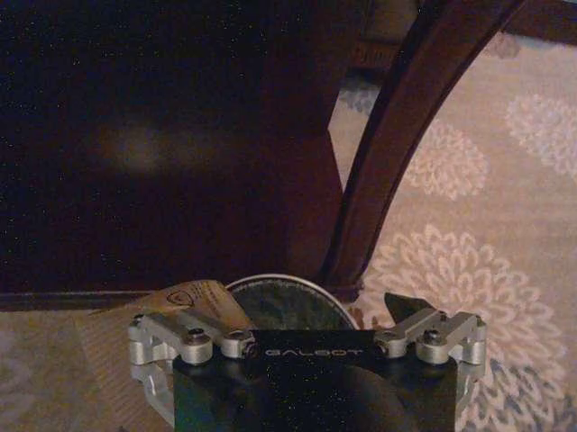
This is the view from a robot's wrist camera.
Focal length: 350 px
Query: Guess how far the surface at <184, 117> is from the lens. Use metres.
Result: Along the camera's viewing axis, the surface at <184, 117> is 0.747 m out.
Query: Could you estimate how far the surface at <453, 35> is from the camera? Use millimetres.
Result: The distance from the camera to the surface at <453, 35> is 325 mm.
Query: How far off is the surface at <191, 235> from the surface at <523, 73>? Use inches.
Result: The distance from the surface at <523, 73> to the surface at <191, 235> is 56.0 in.
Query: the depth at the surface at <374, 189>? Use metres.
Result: From where the picture was taken, the surface at <374, 189> is about 0.504 m away.
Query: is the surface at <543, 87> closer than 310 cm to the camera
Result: yes
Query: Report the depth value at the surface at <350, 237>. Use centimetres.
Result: The surface at <350, 237> sits 56.0 cm from the camera.
